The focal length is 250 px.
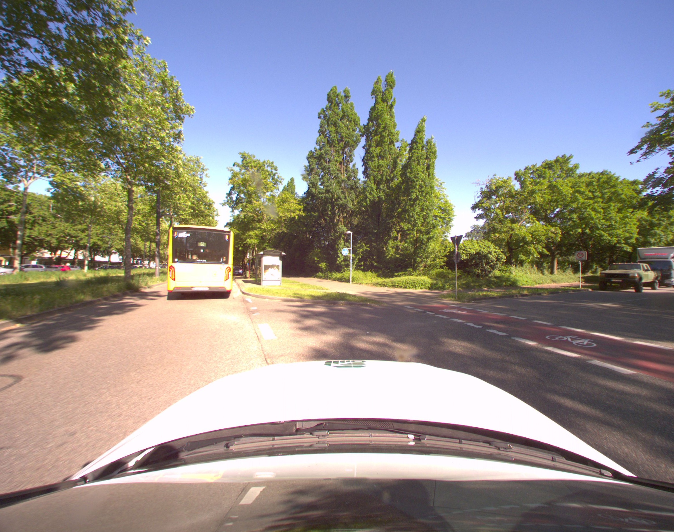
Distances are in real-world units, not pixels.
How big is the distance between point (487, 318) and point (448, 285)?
1067 centimetres

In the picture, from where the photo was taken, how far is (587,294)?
15286mm

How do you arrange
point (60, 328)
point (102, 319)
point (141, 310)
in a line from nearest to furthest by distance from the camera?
1. point (60, 328)
2. point (102, 319)
3. point (141, 310)

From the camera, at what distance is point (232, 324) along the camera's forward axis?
659cm

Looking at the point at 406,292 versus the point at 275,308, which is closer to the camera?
the point at 275,308

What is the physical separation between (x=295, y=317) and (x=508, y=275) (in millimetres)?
21725

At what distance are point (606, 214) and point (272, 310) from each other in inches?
1164

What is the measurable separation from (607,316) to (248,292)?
15.1 meters

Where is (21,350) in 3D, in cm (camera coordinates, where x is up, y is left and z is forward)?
(-150, 568, 448)

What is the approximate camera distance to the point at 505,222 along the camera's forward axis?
2300 centimetres

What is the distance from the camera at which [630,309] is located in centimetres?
981

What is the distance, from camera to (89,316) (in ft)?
24.8

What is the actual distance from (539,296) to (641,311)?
490 cm

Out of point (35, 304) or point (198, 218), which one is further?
point (198, 218)

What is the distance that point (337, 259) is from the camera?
26.7 metres

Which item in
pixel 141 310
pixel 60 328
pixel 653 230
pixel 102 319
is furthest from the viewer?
pixel 653 230

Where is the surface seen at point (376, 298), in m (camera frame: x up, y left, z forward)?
(-1.65, -1.73, 12.48)

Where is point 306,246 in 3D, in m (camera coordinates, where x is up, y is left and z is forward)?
(2.83, 5.49, 39.38)

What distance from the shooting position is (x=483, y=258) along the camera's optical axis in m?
20.9

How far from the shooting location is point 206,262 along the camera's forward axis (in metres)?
10.6

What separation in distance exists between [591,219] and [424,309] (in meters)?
22.8

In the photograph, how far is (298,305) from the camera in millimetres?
10064

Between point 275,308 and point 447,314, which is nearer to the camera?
point 447,314
